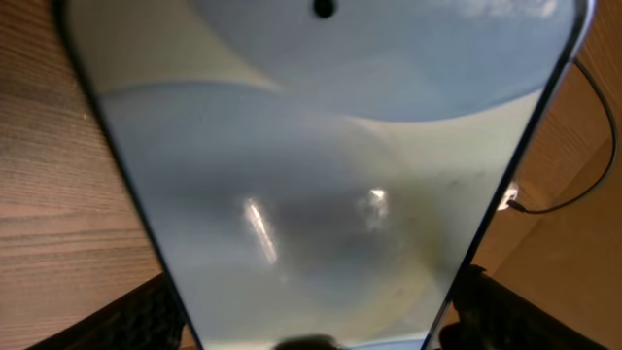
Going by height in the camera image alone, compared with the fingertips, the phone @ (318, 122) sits higher.
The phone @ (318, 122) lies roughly 5.5 centimetres from the fingertips.
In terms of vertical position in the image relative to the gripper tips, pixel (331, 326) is further down.
